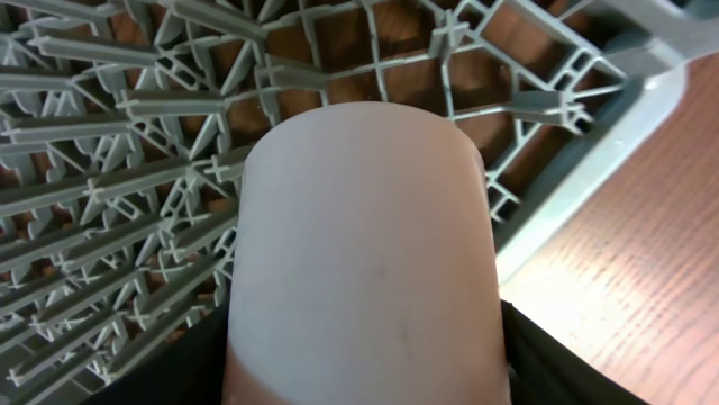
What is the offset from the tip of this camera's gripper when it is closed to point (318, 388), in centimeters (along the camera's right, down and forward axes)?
(-0.7, -0.1, -2.9)

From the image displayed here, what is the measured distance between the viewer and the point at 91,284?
0.857 ft

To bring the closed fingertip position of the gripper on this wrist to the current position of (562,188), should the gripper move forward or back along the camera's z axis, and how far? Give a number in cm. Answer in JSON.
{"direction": "forward", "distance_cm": 10.4}

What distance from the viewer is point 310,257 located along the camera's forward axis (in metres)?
0.07

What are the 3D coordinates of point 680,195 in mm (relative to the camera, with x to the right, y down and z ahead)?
(191, -3, 213)

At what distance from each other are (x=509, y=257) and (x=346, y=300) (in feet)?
0.57

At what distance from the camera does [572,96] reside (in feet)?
0.65

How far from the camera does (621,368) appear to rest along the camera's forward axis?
250mm

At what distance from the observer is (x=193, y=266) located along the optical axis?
259mm

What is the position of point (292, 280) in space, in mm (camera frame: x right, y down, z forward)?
(-13, 16, 72)

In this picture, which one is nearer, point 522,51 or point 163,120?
point 522,51

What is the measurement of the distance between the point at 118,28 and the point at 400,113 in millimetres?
267

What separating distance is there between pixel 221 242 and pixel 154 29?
155mm

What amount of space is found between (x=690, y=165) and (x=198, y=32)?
0.31m

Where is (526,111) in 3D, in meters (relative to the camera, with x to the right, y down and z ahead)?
(0.093, -0.049, 0.198)

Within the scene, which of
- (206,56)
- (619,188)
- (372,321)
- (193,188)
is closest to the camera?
(372,321)

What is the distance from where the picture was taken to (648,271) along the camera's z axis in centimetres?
22.9

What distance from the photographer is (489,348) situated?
3.02 inches

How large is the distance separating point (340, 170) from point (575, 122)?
0.611 feet

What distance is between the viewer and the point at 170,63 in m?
0.25

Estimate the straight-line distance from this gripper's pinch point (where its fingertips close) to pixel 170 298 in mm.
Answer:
180

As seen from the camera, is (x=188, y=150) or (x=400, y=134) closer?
(x=400, y=134)

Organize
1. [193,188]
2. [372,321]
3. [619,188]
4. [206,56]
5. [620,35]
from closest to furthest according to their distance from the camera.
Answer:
[372,321] → [620,35] → [619,188] → [206,56] → [193,188]

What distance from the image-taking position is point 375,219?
0.245 feet

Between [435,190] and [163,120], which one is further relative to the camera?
[163,120]

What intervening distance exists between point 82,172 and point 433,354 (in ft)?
1.05

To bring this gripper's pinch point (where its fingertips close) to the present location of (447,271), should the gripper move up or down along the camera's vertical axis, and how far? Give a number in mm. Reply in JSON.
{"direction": "up", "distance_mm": 20}
